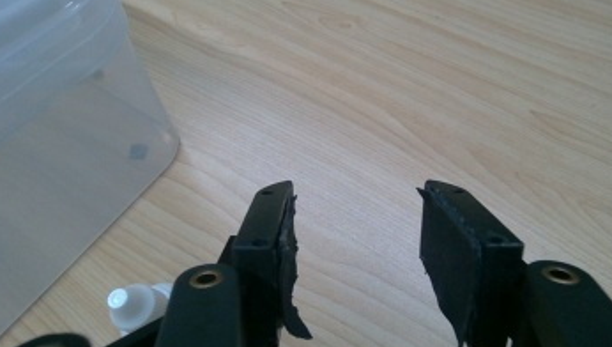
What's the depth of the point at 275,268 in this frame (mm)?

74 mm or so.

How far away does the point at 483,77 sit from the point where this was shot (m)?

Estimated at 0.279 m.

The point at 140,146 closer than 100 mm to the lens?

no

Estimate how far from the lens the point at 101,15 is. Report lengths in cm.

The camera is 16.5 cm from the point at 101,15.

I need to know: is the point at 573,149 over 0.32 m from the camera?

no

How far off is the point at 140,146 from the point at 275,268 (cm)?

About 17.3 cm.

